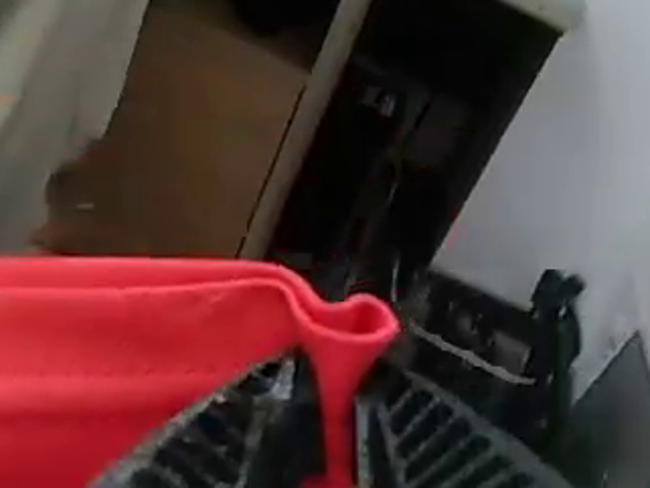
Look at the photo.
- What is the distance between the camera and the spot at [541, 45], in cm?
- 116.7 cm
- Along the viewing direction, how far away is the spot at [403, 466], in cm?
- 10.6 cm
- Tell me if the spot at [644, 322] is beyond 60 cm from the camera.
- yes
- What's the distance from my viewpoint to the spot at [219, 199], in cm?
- 106.1 cm
